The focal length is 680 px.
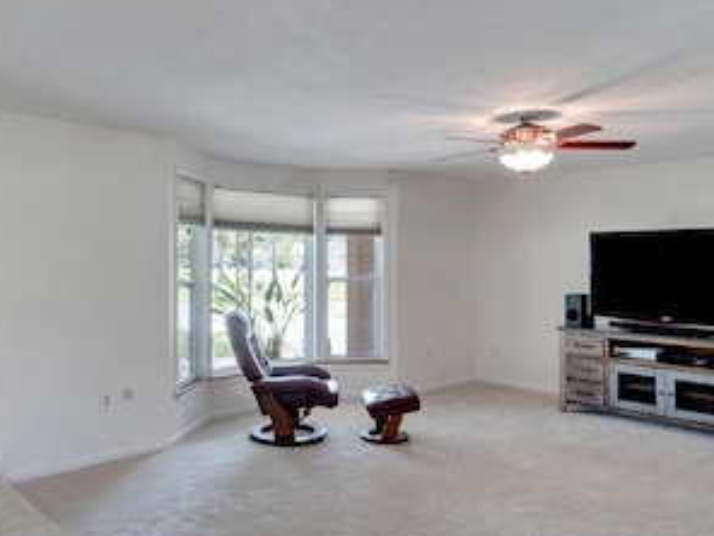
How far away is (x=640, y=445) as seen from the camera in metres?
5.76

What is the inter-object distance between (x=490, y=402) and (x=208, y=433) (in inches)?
119

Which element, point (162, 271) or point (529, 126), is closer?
point (529, 126)

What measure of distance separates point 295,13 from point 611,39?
144cm

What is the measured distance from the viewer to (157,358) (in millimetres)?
5277

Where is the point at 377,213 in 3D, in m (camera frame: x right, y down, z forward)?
(0.19, -0.61, 7.48)

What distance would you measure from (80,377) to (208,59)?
272 centimetres

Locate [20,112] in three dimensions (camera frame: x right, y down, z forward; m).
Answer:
(-2.28, -1.05, 4.30)

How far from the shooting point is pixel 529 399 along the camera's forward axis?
7434 millimetres

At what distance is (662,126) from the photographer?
201 inches

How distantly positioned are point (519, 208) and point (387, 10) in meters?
5.60

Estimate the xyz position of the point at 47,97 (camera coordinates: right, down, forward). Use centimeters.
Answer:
(-191, -105, 393)

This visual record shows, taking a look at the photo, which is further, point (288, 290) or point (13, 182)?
point (288, 290)

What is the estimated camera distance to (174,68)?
3.36 meters

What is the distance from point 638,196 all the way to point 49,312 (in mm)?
5667

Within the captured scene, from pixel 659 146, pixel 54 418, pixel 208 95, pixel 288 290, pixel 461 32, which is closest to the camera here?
pixel 461 32

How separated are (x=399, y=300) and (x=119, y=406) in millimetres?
3403

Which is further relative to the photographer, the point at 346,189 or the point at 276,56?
the point at 346,189

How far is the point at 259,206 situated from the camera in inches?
269

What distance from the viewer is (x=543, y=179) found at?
7.80 m

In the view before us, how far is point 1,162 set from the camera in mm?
4307

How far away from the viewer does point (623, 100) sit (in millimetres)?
4215

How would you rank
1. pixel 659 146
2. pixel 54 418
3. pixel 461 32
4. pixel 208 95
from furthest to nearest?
pixel 659 146 > pixel 54 418 > pixel 208 95 > pixel 461 32
